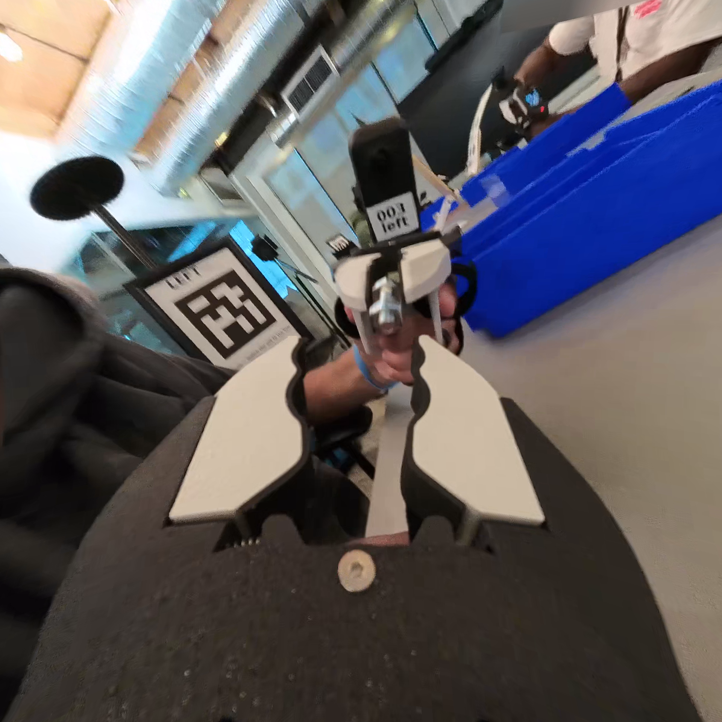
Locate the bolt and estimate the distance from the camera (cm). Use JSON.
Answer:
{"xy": [384, 312], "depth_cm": 13.2}

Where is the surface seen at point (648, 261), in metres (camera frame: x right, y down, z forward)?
(0.292, -0.101, 0.308)

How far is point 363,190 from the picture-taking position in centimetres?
24.1

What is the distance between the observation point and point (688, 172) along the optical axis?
277 millimetres

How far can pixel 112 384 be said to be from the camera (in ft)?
0.97

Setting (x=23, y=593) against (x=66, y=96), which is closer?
(x=23, y=593)

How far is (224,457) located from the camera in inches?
2.85

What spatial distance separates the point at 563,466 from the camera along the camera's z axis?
7.1cm

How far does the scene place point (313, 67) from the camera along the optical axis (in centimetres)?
347.1

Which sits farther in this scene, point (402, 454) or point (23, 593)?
point (402, 454)

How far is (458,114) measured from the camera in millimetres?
3106

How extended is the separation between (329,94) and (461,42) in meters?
1.71

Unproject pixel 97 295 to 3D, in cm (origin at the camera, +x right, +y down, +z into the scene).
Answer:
(-289.7, -72.6, 333.2)

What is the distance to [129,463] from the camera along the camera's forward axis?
26.2cm

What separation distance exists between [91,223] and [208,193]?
1815 millimetres

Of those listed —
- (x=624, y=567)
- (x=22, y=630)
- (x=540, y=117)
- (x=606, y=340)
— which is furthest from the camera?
(x=540, y=117)

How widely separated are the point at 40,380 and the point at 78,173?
5.377 feet

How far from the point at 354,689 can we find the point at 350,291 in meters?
0.14
